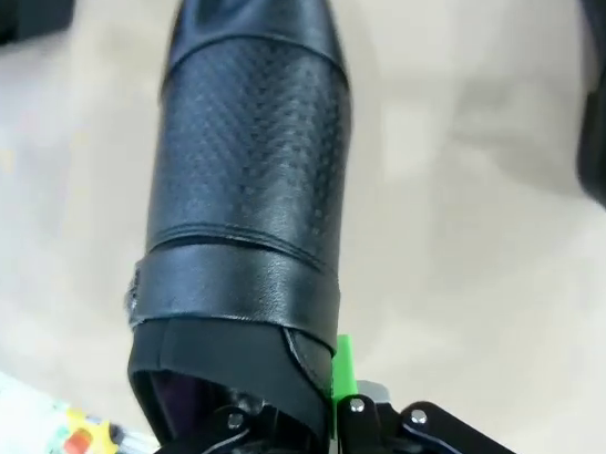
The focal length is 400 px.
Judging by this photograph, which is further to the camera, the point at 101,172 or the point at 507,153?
the point at 101,172

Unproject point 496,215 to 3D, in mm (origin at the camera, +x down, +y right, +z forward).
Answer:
(-9, 130, 250)

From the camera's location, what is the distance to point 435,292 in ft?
0.891

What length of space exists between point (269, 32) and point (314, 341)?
0.336 ft

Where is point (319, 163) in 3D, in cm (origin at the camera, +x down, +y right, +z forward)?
(-2.0, 0.5, 12.8)

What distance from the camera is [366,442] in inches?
3.35

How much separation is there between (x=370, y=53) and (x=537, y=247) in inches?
6.87

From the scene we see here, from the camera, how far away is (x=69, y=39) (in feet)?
0.886

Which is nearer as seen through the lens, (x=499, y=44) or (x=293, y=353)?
(x=293, y=353)

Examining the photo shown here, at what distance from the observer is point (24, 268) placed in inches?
13.23

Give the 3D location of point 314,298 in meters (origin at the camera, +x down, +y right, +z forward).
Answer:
(0.021, 0.003, 0.117)

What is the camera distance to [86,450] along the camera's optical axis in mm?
483

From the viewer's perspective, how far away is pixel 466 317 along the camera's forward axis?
0.272m

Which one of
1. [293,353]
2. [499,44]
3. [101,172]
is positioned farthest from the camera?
[101,172]

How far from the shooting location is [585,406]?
0.272m

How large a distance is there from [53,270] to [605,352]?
49.6cm

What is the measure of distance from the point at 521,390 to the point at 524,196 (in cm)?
16.2

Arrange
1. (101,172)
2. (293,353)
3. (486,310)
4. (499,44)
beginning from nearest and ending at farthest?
(293,353) → (499,44) → (486,310) → (101,172)

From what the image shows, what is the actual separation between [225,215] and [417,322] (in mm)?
209

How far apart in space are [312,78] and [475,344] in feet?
0.778

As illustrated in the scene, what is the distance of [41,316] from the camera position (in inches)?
13.67

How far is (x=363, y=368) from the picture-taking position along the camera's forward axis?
0.296 meters

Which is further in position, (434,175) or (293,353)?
(434,175)
